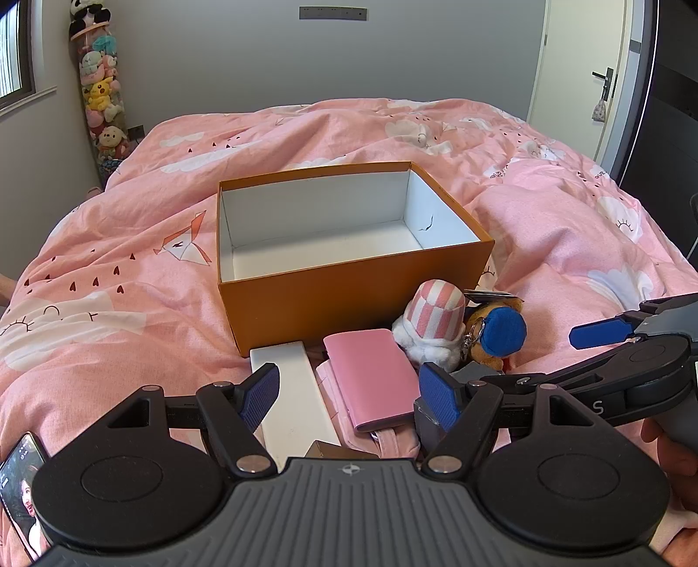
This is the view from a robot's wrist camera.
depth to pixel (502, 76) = 192 cm
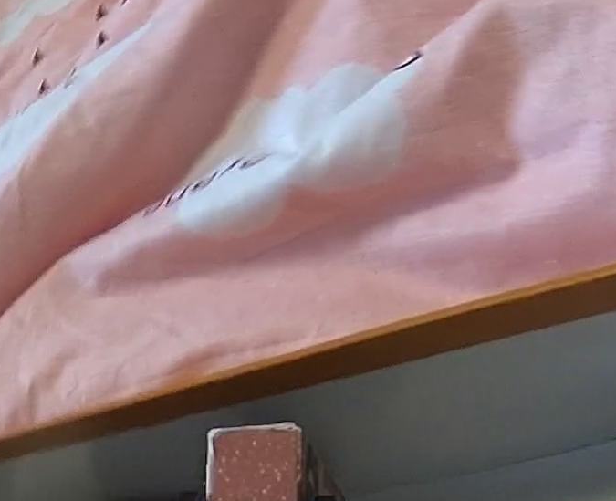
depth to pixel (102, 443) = 20 cm
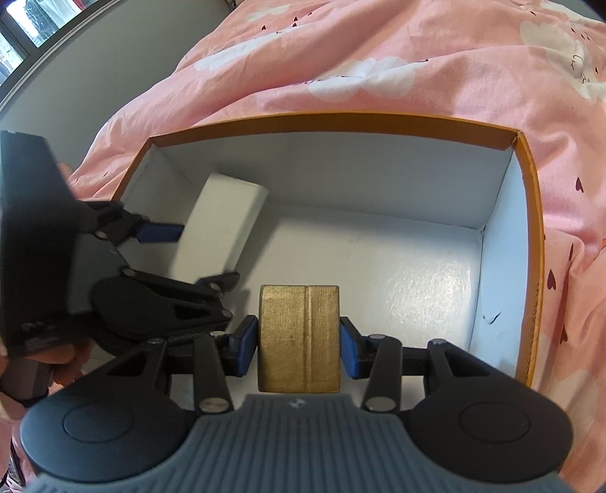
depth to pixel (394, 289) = 21 cm
